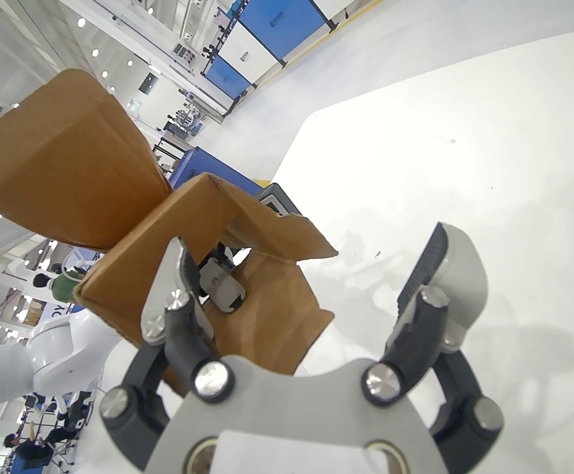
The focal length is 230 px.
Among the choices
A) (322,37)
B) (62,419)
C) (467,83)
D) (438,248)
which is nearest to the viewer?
(438,248)

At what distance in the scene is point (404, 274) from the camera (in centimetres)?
31.5

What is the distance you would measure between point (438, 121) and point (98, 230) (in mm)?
486

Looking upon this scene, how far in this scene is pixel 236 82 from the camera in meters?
5.150

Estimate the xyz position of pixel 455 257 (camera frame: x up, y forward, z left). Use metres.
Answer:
(-0.007, 0.078, -0.059)

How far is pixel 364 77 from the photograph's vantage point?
78.64 inches

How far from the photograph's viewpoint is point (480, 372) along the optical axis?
0.715 feet

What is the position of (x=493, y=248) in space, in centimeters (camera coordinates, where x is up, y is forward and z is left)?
(-1.4, 25.0, -23.5)

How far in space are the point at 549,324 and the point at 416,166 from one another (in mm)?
266

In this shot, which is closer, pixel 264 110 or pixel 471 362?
pixel 471 362

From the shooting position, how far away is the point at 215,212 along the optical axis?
0.137 meters

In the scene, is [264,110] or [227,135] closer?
[264,110]

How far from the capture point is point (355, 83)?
2061mm

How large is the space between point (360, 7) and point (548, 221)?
414.9cm

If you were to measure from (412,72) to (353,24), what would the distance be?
6.498ft

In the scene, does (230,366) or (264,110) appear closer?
(230,366)

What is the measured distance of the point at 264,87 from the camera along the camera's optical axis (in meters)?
4.620

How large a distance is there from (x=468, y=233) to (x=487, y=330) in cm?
11.2

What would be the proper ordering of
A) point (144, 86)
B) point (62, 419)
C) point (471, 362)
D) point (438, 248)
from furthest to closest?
point (144, 86) > point (62, 419) > point (471, 362) > point (438, 248)

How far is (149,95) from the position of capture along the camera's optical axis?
5519 millimetres

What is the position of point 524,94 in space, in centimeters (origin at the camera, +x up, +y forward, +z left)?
(19.8, 28.3, -33.3)

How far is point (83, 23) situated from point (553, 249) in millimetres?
6996

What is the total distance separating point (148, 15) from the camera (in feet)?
13.661
